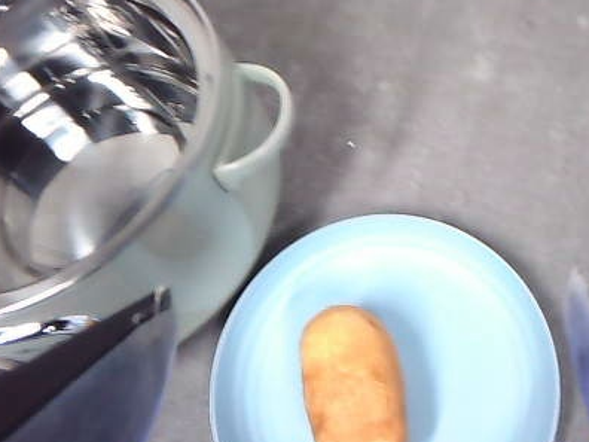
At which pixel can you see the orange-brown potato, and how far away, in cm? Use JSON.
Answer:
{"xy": [353, 390], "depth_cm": 36.0}

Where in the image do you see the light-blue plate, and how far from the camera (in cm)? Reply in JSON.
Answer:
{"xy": [482, 328], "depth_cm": 40.7}

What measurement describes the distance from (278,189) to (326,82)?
120 mm

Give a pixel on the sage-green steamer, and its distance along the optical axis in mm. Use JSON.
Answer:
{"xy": [237, 215], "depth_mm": 399}

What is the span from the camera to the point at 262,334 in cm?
43.8

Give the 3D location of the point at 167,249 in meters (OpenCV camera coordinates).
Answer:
(-0.066, 0.015, 0.367)

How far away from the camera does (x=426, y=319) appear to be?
1.378ft

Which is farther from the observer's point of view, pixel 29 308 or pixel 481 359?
pixel 481 359

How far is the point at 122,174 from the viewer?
1.691 ft

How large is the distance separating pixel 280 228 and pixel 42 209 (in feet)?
0.586

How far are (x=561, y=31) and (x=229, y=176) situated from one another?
0.293 metres

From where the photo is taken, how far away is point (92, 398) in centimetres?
8.6

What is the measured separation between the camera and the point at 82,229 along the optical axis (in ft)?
1.661

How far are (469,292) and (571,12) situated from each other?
0.243 m

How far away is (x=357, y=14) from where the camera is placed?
54.3 cm

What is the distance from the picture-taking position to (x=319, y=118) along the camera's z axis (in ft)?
1.671

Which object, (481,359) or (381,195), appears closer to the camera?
(481,359)

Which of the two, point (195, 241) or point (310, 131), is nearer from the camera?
point (195, 241)

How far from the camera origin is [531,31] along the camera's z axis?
49.4 cm

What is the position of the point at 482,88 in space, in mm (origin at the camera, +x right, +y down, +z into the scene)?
(140, -99, 484)
